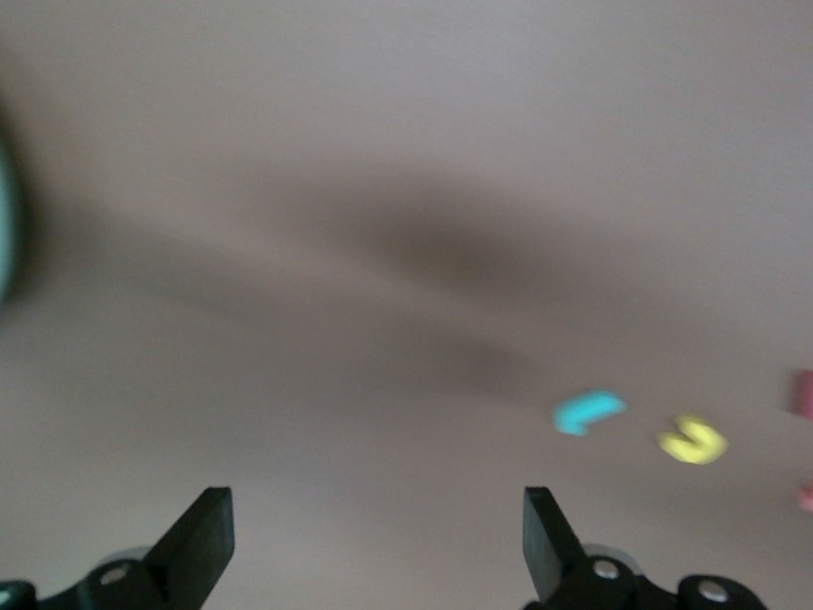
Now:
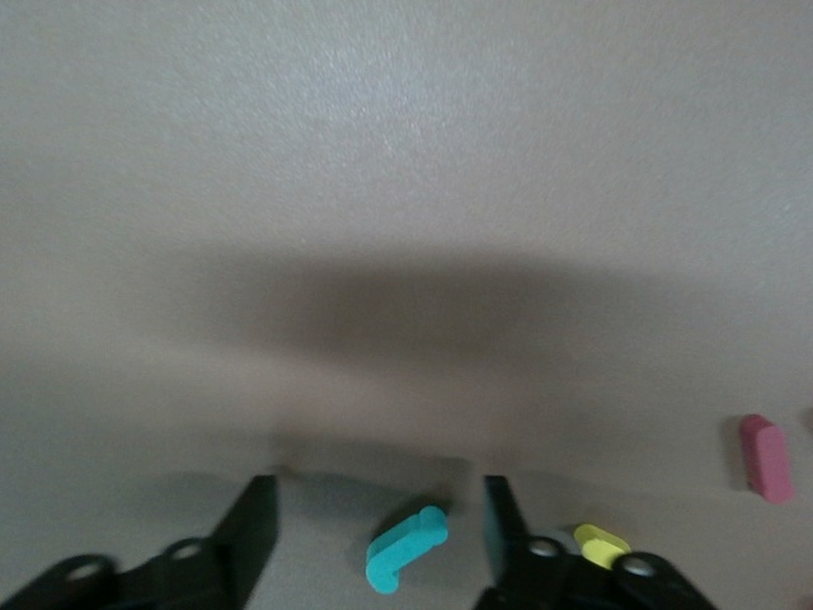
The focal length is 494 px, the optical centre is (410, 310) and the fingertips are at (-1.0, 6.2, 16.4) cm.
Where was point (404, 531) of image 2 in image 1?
[591, 399]
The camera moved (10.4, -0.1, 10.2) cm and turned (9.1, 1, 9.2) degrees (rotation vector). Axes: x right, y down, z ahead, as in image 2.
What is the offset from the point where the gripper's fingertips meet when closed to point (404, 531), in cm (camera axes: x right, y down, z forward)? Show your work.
In image 1: (591, 399)
Lens distortion: small
With the camera's turn undone = (591, 399) rotated by (-9.1, -1, -9.2) degrees = (607, 451)
Parallax in x = 607 - 404 = 203 px
Pixels from centre = 607 - 410 = 197 px
Depth = (focal length * move right - pixels from centre * move ahead) / parallax = (494 * 10.4 - 197 * 10.2) / 203 = (5137.6 - 2009.4) / 203 = 3128.2 / 203 = 15.4 cm
Right of the camera = (x - centre x) * depth / focal length = (404 - 410) * 15.4 / 494 = -0.2 cm
Down from the camera = (y - centre y) * depth / focal length = (531 - 310) * 15.4 / 494 = 6.9 cm
From the fingertips = (right, down, depth) - fingertips = (-0.2, 6.9, 15.4) - (-1.0, 6.2, 16.4) = (0.8, 0.7, -1.0) cm
Between the fingers? yes
